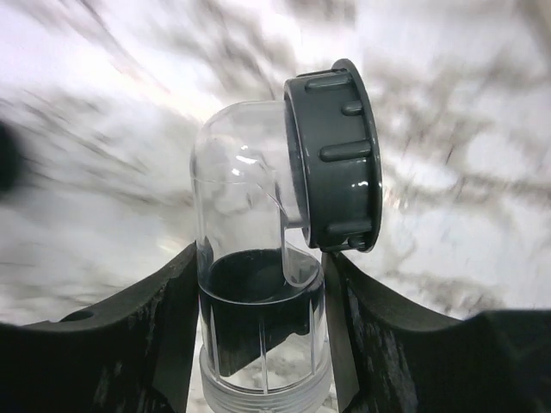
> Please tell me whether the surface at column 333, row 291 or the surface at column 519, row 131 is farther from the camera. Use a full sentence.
Seen from the camera, of the surface at column 333, row 291 and the surface at column 519, row 131 the further one is the surface at column 519, row 131.
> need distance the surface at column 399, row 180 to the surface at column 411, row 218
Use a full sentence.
The 3D distance between the surface at column 399, row 180 and the surface at column 411, row 218 comes to 3.8 centimeters.
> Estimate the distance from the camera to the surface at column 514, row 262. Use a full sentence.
The depth of the surface at column 514, row 262 is 32.5 centimeters.
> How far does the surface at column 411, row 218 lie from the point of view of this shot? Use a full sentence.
The surface at column 411, row 218 appears at a camera distance of 30.9 centimeters.
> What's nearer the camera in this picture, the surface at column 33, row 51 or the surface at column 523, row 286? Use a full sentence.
When the surface at column 33, row 51 and the surface at column 523, row 286 are compared by distance to the camera, the closer is the surface at column 33, row 51.
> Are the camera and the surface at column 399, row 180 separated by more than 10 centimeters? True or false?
true
